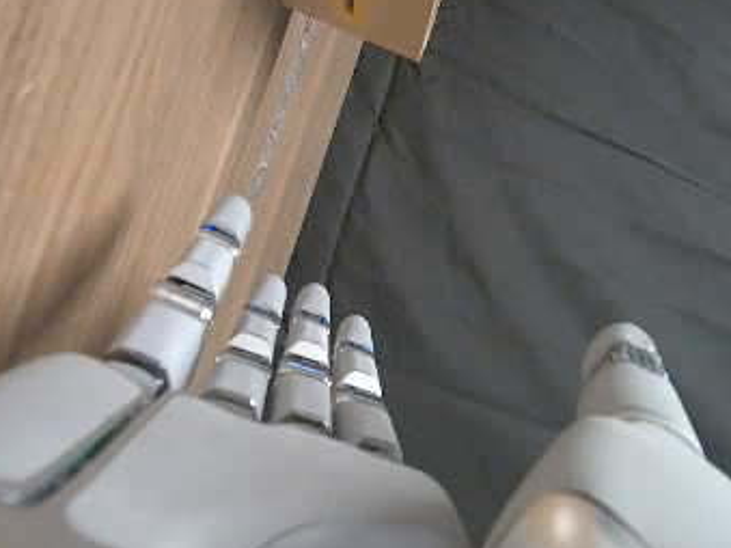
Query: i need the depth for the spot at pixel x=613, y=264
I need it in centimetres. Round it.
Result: Looks like 67 centimetres.
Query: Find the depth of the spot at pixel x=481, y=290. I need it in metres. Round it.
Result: Roughly 0.64 metres.
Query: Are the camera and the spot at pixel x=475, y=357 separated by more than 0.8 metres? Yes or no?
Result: no
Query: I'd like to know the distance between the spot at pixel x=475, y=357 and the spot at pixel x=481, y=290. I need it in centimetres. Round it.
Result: Straight line: 8 centimetres.
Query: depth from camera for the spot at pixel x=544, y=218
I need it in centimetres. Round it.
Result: The spot at pixel x=544, y=218 sits about 66 centimetres away.
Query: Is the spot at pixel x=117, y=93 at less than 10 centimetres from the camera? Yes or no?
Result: no
